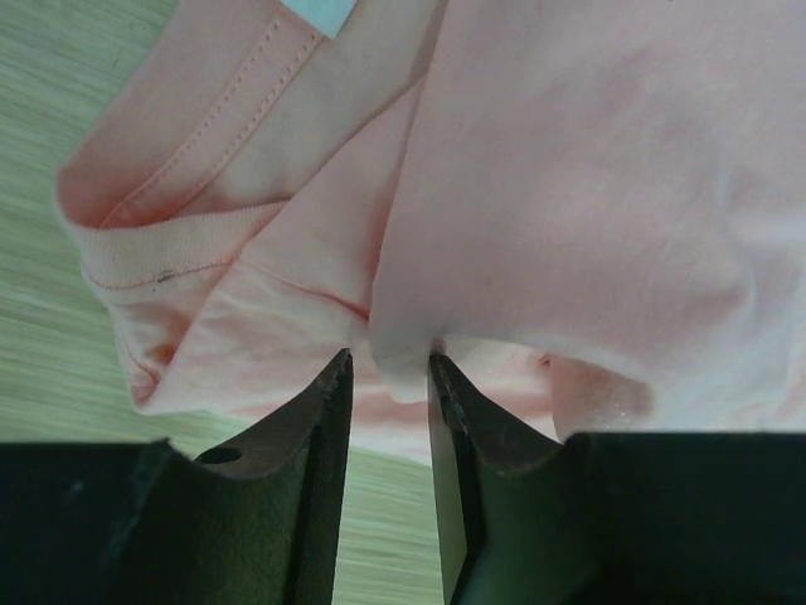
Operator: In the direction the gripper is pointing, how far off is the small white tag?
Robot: 1.1 inches
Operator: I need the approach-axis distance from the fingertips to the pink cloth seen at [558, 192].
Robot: 0.9 inches
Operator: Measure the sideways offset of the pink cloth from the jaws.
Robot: right by 1.7 inches
